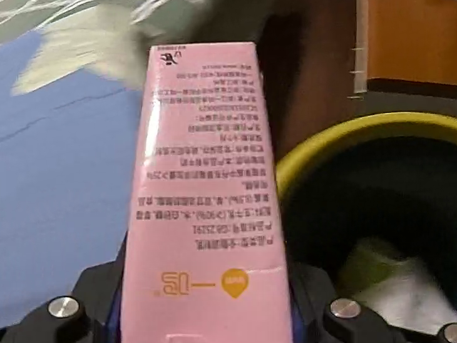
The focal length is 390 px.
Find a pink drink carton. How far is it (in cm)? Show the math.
Pixel: (207, 231)
Opposite edges: (126, 235), (281, 228)
Size in the image = √((281 - 126)² + (235 - 228)²) = 155 px
Real size ≈ 3.8 cm
Distance from the camera = focal length × real size / size in the image = 390 × 3.8 / 155 = 9.6 cm
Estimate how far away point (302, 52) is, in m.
1.886
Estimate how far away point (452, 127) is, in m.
0.254
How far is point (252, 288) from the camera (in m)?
0.083
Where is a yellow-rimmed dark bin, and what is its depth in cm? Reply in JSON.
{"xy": [432, 130], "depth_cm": 26.5}
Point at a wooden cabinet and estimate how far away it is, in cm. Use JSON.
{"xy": [407, 24], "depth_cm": 62.4}
